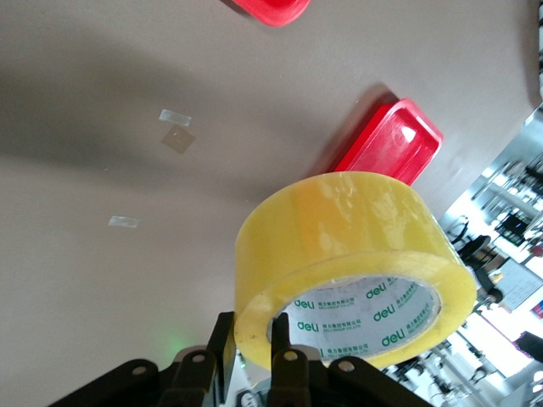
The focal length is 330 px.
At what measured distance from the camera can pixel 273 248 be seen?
0.462ft

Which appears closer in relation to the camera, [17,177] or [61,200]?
[17,177]

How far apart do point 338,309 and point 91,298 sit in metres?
0.33

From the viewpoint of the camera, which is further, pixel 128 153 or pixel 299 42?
pixel 299 42

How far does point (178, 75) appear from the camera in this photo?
0.29 meters

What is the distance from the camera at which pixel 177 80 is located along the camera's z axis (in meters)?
0.29

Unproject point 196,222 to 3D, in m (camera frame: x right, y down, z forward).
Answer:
(-0.100, 0.020, 0.424)

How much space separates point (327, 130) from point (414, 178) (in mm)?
304

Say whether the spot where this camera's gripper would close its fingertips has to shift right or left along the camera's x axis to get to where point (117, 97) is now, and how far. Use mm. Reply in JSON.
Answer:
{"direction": "left", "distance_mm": 119}

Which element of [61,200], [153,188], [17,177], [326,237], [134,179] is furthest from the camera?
[153,188]

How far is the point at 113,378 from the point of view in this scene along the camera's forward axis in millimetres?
105

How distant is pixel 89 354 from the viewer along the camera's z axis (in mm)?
473

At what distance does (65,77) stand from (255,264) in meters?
0.21

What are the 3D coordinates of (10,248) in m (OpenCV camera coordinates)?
(-0.242, 0.038, 0.299)

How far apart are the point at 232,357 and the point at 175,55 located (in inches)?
9.49

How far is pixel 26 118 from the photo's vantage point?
0.24 m

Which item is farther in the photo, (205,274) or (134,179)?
(205,274)

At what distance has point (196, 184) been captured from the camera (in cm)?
38.1

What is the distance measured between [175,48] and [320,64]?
17.1 centimetres

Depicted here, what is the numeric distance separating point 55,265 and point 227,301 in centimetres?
32.6

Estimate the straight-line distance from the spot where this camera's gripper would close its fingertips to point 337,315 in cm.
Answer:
6.5

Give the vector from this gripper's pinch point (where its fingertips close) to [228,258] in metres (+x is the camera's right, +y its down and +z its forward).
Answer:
(-0.061, 0.018, 0.355)

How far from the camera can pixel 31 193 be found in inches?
10.98

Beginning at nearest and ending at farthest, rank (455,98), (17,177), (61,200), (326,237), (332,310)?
1. (326,237)
2. (332,310)
3. (17,177)
4. (61,200)
5. (455,98)

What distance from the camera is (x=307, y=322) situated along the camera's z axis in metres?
0.20

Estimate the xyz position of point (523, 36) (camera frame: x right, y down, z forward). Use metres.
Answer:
(0.469, -0.320, 0.614)

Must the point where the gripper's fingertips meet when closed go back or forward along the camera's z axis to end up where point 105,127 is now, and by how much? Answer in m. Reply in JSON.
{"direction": "forward", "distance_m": 0.115}
